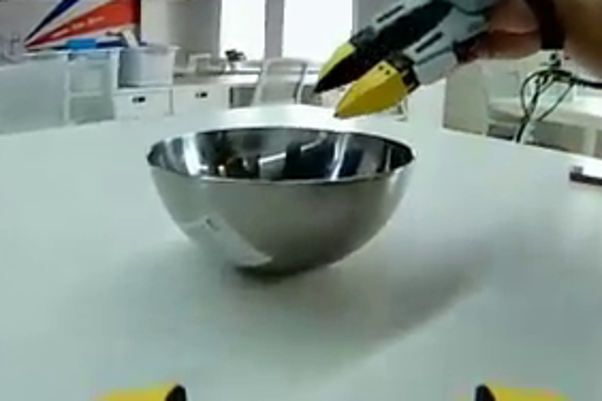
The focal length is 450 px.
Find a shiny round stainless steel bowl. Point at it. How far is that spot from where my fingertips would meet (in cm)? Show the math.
Where the fingertips would meet: at (325, 348), depth ≈ 12.4 cm
Shiny round stainless steel bowl: at (278, 199), depth ≈ 25.4 cm
Ahead = object depth - fingertip depth = 25.4 - 12.4 = 13.0 cm
Right of the fingertips ≈ -2.9 cm
Down from the fingertips ≈ -3.6 cm
Total distance = sqrt(ahead^2 + right^2 + down^2) = sqrt(13.0^2 + (-2.9)^2 + (-3.6)^2) = 13.8 cm
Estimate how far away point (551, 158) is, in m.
0.81
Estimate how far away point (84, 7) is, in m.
6.10
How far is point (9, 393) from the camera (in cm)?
16.8
